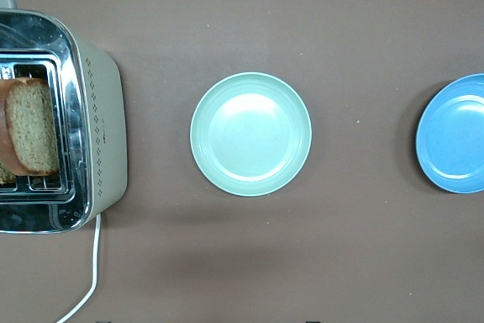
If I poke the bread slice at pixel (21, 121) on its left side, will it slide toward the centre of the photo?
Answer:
yes
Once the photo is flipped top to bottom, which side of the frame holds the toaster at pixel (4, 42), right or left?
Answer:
left
